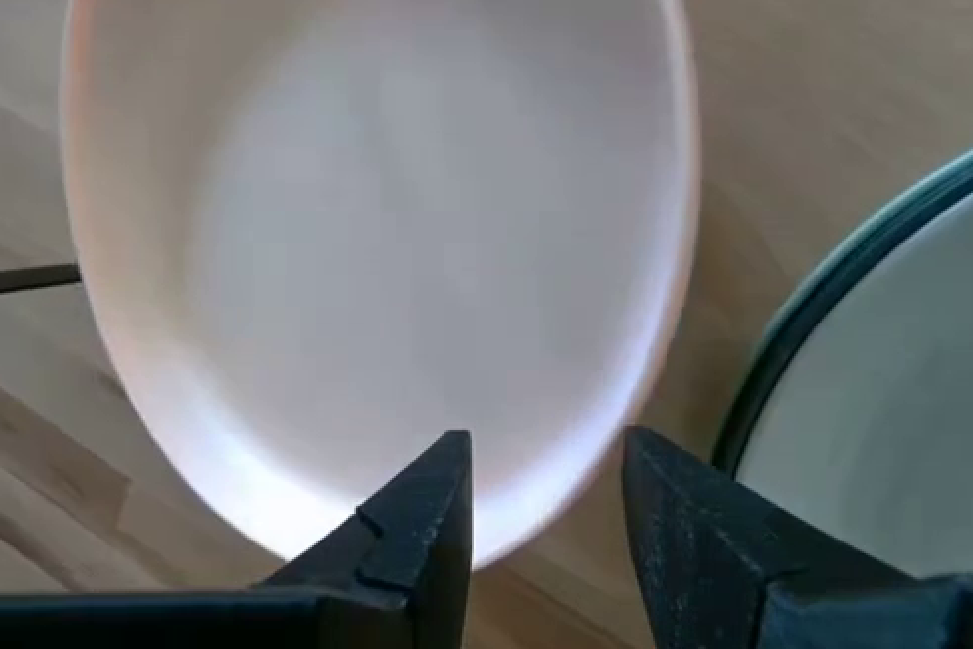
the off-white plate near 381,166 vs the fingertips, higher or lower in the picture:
higher
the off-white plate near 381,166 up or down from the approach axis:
up
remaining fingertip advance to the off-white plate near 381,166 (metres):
0.090
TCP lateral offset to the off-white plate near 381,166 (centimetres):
4.0 left
